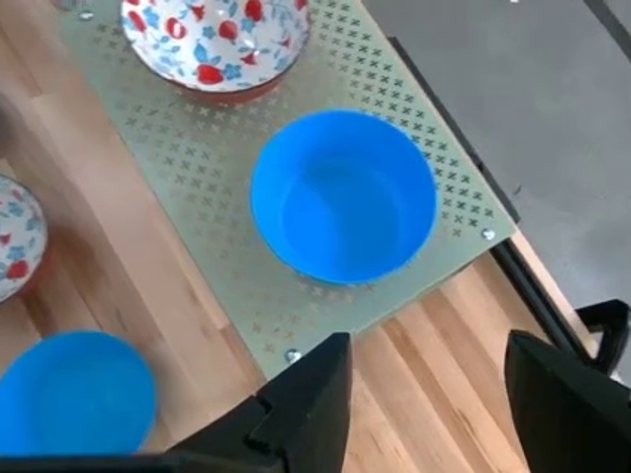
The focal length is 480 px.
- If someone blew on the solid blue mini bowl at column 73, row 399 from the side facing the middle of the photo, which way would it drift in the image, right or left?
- left
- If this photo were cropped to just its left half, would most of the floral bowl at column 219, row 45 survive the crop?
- yes
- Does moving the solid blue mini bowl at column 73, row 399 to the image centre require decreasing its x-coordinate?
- no
